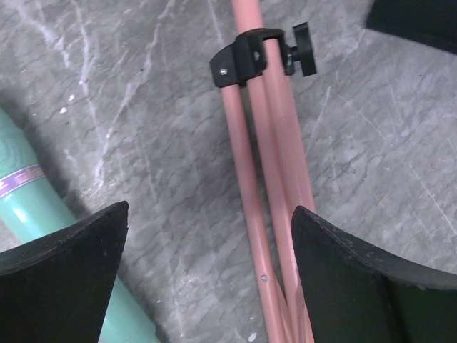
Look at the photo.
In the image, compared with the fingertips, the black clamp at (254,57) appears higher.
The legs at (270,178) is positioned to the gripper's right.
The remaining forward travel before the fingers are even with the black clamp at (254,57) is 9.8 cm.
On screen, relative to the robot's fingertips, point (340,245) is lower.
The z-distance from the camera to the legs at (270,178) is 21.3 cm.
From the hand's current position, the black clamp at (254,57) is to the right.
